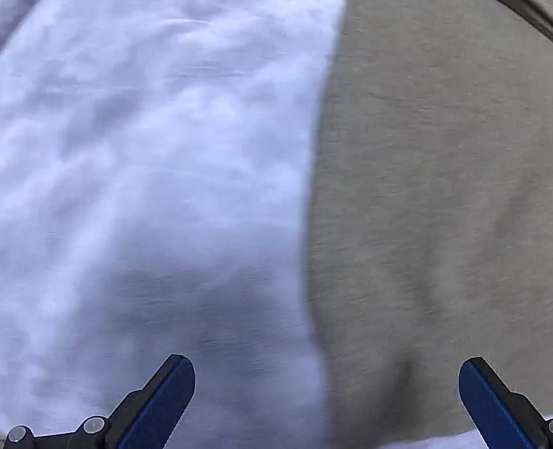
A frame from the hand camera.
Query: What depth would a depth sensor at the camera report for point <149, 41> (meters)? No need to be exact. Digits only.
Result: 0.16
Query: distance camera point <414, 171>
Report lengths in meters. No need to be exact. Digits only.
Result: 0.15
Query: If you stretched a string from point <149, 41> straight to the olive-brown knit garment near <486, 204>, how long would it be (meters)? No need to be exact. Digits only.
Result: 0.22
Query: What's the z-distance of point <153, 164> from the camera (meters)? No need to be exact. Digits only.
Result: 0.16
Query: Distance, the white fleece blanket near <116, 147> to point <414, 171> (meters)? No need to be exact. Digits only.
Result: 0.16
